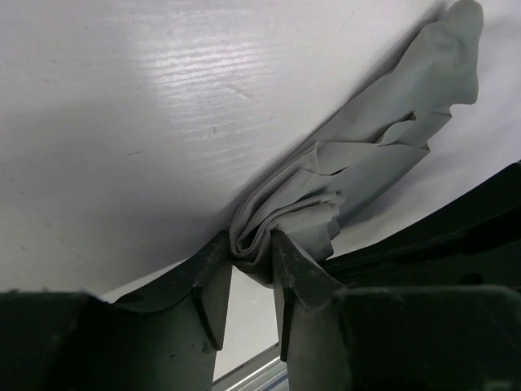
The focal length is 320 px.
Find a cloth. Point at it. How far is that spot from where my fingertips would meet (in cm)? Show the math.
Where the fingertips would meet: at (250, 234), depth ≈ 14.9 cm
Cloth: at (373, 140), depth ≈ 15.6 cm
Ahead = object depth − fingertip depth = 15.6 − 14.9 = 0.7 cm
Right of the fingertips ≈ 6.0 cm
Down from the fingertips ≈ -4.5 cm
Distance = √(ahead² + right² + down²) = √(0.7² + 6.0² + (-4.5)²) = 7.5 cm
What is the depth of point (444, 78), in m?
0.156
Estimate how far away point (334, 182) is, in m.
0.159
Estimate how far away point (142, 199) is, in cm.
11.2
